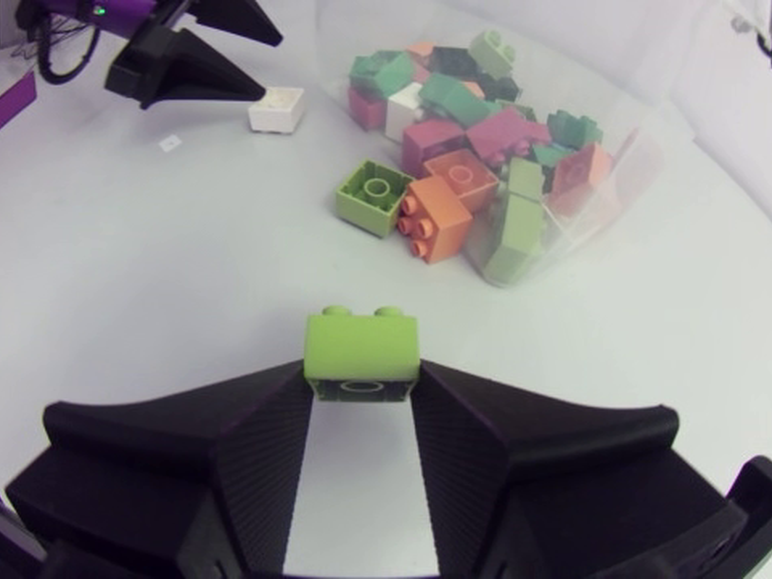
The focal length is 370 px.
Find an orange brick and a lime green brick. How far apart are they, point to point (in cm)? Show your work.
Orange brick: at (436, 217), depth ≈ 17.0 cm
Lime green brick: at (494, 55), depth ≈ 12.0 cm
Offset in the image plane ≈ 6.2 cm
Depth offset = 17.0 − 12.0 = 5.0 cm
Straight-line distance = √(offset in the image plane² + depth offset²) = √(6.2² + 5.0²) = 8.0 cm
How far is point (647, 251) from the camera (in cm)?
20.3
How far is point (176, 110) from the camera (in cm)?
26.9
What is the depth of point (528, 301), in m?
0.180
